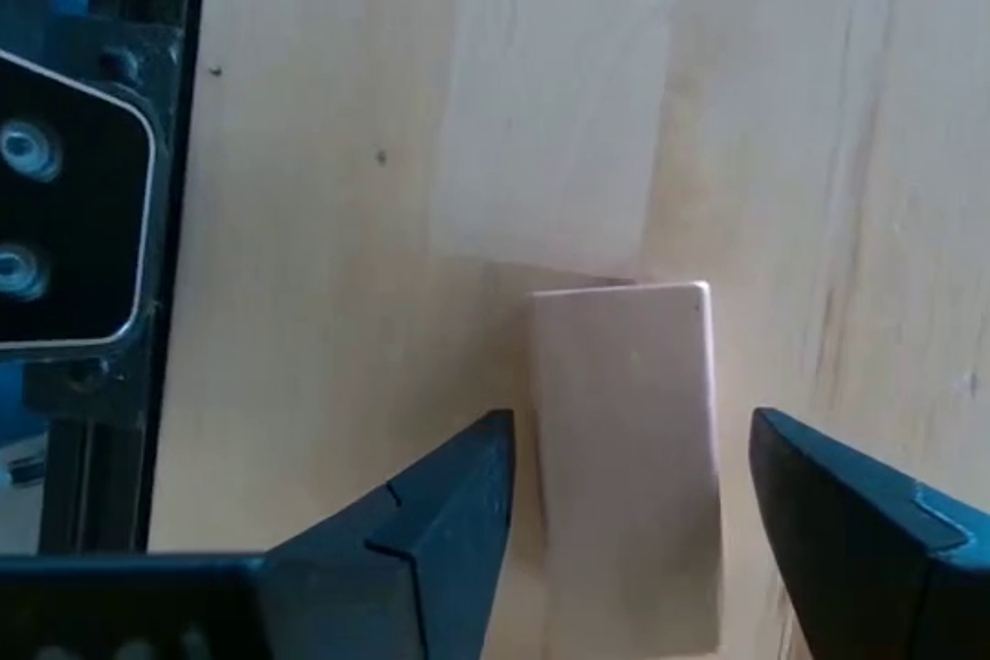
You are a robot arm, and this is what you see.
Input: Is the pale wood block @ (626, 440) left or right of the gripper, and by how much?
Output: 4 mm left or so.
